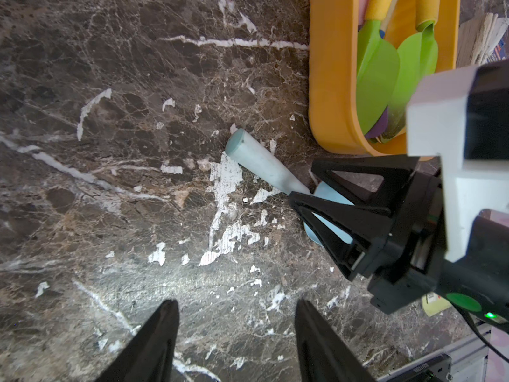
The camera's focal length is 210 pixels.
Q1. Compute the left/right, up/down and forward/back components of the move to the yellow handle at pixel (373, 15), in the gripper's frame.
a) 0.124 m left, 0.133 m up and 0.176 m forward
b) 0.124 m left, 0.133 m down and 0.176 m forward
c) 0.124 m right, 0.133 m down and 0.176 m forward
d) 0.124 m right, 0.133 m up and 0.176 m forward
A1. d)

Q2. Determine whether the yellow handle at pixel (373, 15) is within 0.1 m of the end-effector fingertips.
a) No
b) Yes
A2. a)

